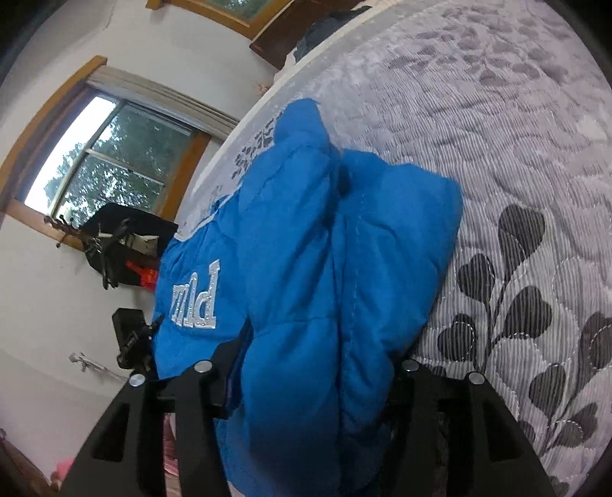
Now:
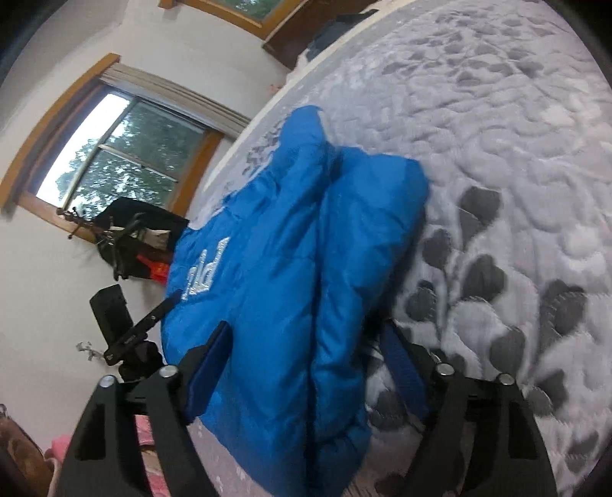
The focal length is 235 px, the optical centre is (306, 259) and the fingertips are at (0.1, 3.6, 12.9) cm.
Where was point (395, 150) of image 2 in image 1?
[415, 155]
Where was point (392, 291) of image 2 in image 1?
[424, 326]
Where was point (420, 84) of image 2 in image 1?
[436, 81]
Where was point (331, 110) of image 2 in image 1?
[331, 107]
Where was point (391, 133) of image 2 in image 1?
[409, 134]
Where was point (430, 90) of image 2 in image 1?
[449, 88]
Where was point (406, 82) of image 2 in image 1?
[419, 78]
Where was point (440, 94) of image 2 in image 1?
[462, 92]
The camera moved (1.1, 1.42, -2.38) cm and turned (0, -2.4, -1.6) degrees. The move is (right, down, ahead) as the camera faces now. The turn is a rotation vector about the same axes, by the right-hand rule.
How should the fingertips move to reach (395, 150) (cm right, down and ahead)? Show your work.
Match in image 1: (415, 155)
Lens distortion: too large to triangulate
Estimated depth ≈ 13.8 cm
Right of the camera ≈ 6.0 cm
Down from the camera ≈ -7.4 cm
Offset = (right, down, depth) - fingertips = (6.0, -7.4, 13.8) - (0.1, 3.6, 12.9) = (5.9, -11.0, 0.9) cm
Between the fingers? no
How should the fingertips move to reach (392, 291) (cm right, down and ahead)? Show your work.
Match in image 1: (424, 326)
Lens distortion: too large to triangulate
Estimated depth ≈ 11.2 cm
Right of the camera ≈ 4.3 cm
Down from the camera ≈ 1.6 cm
Offset = (right, down, depth) - fingertips = (4.3, 1.6, 11.2) - (0.1, 3.6, 12.9) = (4.2, -2.0, -1.7) cm
Between the fingers? no
